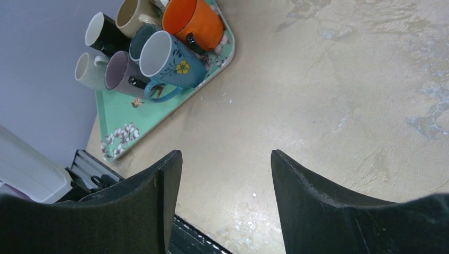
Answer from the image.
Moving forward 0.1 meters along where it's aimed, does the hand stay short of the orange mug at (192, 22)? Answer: yes
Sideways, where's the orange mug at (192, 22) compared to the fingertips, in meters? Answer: Estimate: 0.059 meters to the left.
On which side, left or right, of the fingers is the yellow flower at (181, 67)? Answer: The yellow flower at (181, 67)? left.
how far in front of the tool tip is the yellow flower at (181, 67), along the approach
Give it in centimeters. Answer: 24.3 centimeters in the pointing direction.
